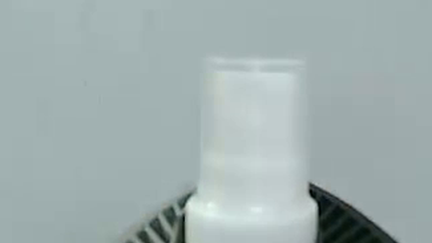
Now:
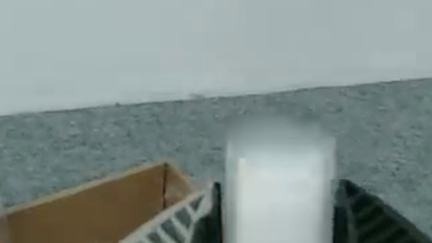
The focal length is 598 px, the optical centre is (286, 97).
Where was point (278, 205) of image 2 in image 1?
moved
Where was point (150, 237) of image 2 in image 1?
on the gripper
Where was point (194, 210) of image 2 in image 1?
on the gripper
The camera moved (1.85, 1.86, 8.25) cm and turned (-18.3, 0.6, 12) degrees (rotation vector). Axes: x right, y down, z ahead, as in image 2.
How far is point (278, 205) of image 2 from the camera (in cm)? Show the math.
Match in image 1: it moved, so can't triangulate
Depth ≈ 11.1 cm
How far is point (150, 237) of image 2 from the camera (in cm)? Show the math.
Match in image 1: it moves with the camera, so can't triangulate
Depth ≈ 10.7 cm
